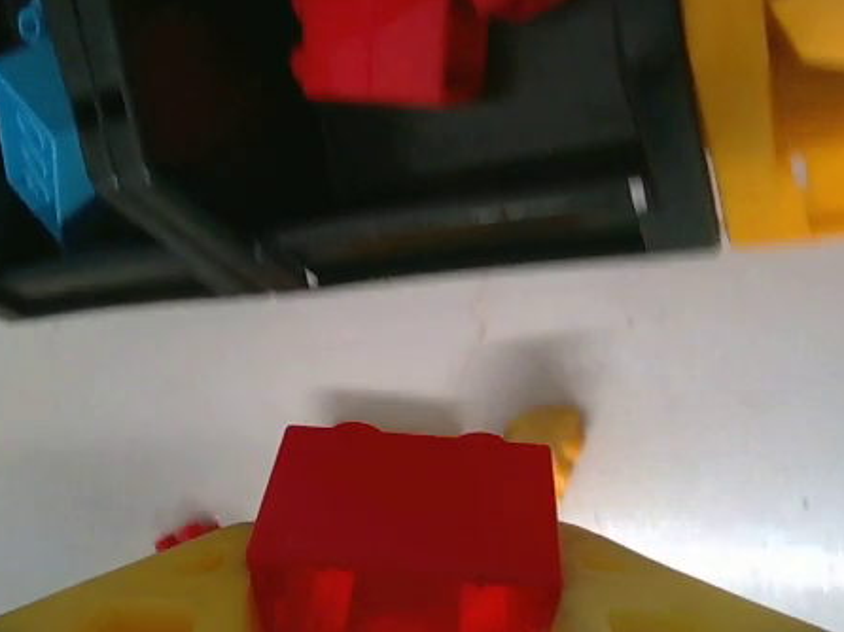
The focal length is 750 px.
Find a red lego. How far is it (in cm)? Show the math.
Pixel: (404, 559)
Edge pixels: (254, 588), (561, 588)
Apparent size = 561 − 254 = 307 px
Actual size ≈ 3.1 cm
Distance = focal length × actual size / apparent size = 750 × 3.1 / 307 = 7.6 cm
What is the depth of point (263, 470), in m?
0.279
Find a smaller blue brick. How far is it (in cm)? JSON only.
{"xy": [38, 127], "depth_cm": 21.4}
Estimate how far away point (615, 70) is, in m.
0.189
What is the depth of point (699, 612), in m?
0.070
